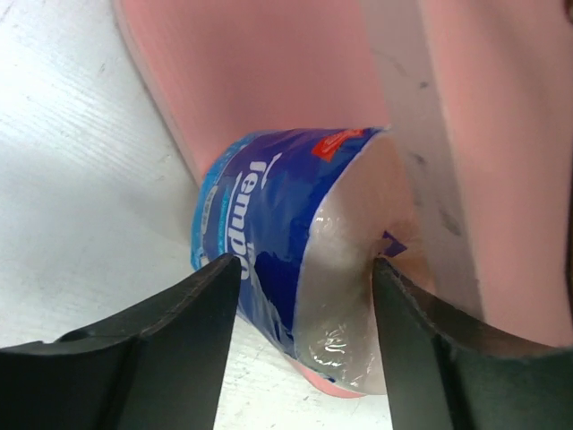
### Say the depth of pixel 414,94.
approximately 7.3 centimetres

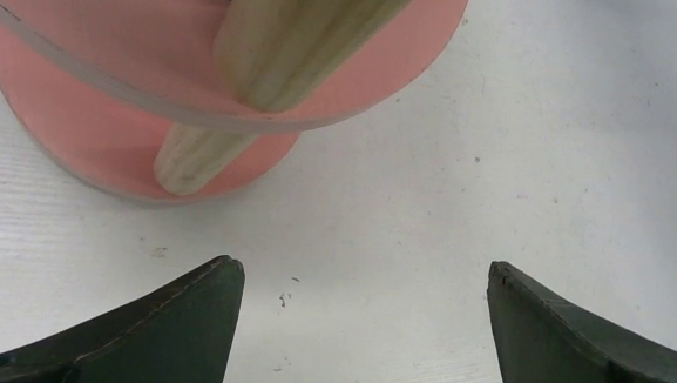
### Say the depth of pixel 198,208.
approximately 32.7 centimetres

